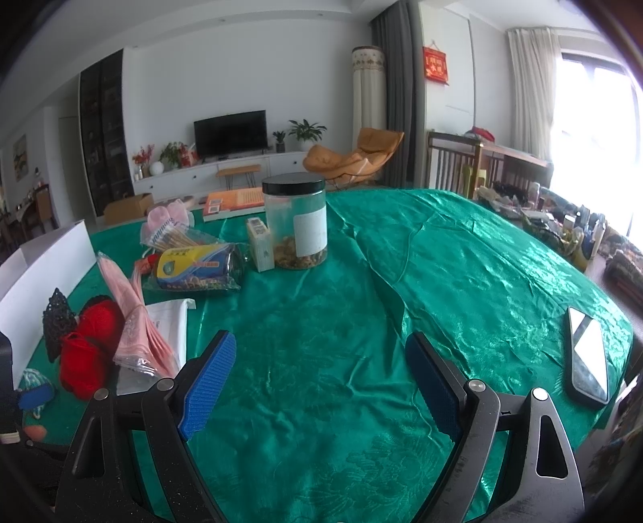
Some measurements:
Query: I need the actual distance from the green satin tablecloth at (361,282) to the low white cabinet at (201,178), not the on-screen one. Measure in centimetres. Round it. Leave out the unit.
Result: 327
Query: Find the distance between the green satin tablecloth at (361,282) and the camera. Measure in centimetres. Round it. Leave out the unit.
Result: 24
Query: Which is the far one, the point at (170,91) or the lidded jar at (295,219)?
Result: point at (170,91)
